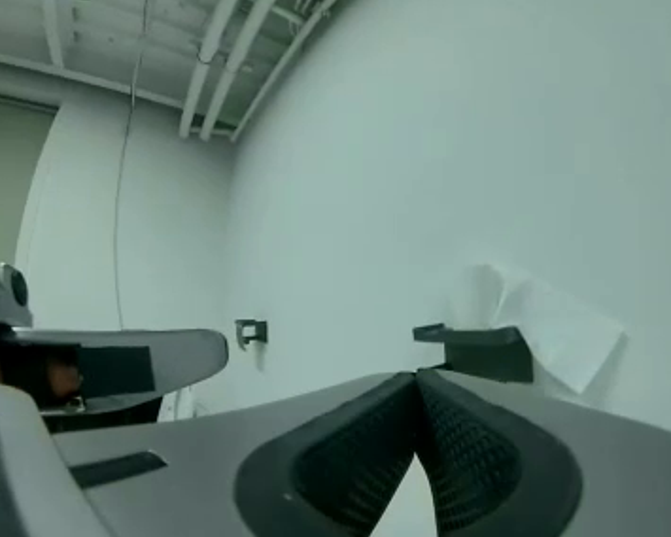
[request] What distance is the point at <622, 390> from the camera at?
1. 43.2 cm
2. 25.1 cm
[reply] 2
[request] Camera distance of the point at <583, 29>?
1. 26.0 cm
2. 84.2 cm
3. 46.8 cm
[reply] 1
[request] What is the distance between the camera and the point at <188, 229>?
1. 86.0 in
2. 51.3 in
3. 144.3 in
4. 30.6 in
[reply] 1
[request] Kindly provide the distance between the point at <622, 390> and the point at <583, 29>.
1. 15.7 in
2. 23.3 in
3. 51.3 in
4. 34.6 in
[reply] 2
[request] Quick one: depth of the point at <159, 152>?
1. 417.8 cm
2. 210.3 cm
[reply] 2
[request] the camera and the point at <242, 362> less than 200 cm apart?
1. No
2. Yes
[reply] 2
